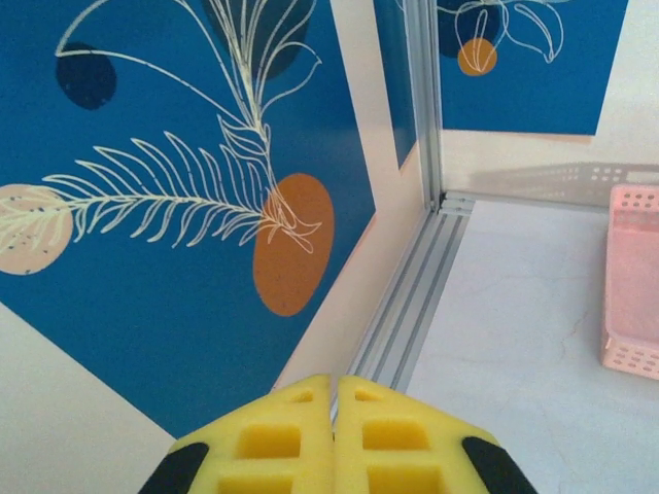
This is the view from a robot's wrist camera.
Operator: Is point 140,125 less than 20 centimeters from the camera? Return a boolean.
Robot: False
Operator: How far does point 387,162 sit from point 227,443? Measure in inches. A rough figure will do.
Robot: 24 inches.
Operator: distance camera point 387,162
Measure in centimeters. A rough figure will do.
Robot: 65 centimeters.
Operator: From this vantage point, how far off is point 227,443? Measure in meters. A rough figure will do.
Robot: 0.06 meters.
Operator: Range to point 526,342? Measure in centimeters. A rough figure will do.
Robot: 56 centimeters.
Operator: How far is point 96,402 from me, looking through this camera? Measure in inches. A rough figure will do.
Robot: 11 inches.
